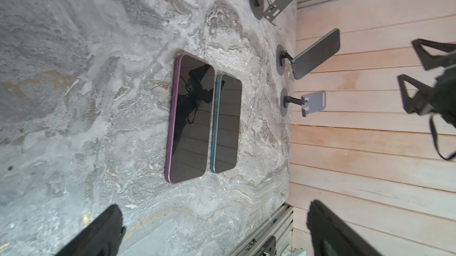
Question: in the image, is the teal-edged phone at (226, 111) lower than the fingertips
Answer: no

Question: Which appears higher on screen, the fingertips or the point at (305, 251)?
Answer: the fingertips

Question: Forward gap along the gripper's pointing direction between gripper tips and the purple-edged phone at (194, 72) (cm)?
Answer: around 18.0cm

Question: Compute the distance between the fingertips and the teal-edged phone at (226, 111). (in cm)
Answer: around 22.8cm

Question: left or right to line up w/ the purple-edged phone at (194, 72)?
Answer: left

